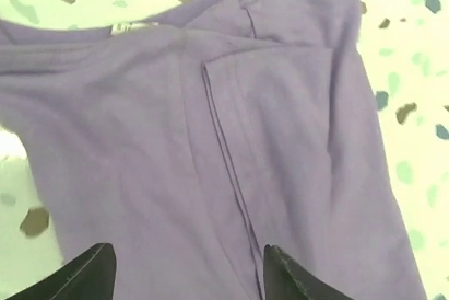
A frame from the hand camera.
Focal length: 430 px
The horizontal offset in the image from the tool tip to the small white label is 43mm left.
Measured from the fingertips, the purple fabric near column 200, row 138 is 128mm away.
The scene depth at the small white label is 250mm.
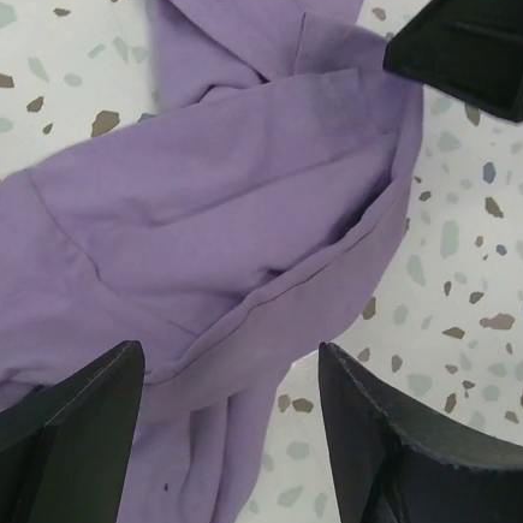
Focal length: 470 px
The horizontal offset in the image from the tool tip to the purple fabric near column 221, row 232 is 9mm left.
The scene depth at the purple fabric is 245mm.
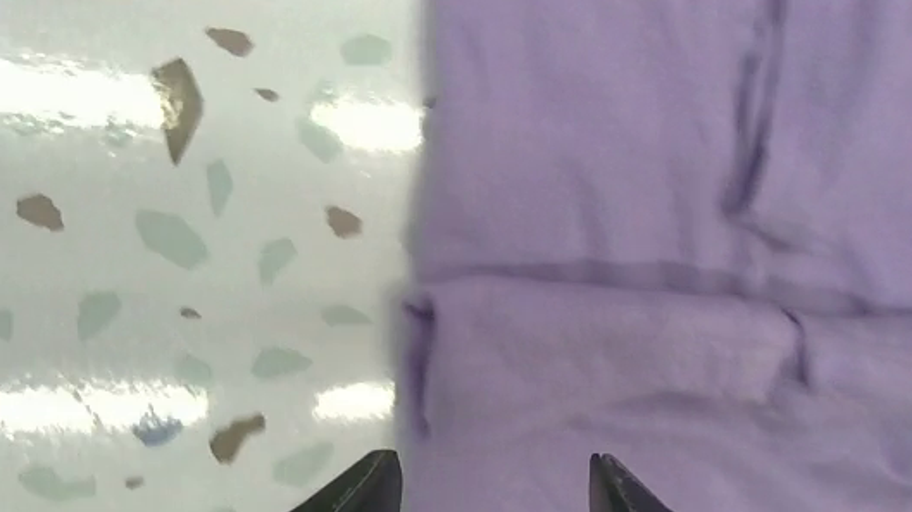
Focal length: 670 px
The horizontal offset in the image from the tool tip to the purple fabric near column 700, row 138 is 69mm right.
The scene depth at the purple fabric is 234mm.
